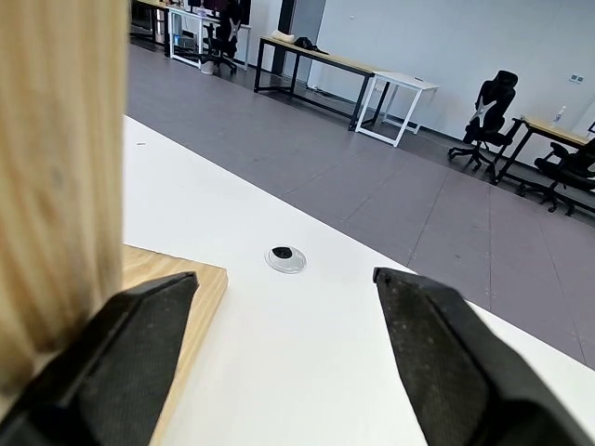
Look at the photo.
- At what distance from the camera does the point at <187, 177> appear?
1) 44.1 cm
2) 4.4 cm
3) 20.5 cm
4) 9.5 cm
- 1
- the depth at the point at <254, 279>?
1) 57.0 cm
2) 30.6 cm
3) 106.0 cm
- 2
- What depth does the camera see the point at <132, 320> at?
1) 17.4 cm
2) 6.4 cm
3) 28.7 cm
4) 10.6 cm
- 2
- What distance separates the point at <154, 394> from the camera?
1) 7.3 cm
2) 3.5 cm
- 1
